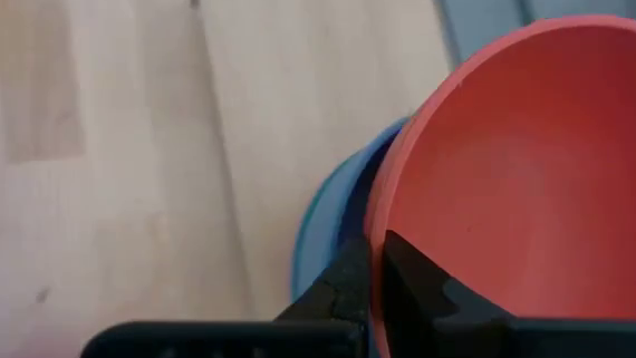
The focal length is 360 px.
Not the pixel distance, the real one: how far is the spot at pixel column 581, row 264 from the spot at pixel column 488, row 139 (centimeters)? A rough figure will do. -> Close to 8 cm.
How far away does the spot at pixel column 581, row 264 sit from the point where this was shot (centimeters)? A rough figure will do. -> Roughly 16 cm.
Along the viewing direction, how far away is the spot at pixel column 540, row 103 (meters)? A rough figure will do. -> Looks like 0.14 m.
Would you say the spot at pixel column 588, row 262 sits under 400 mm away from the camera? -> yes
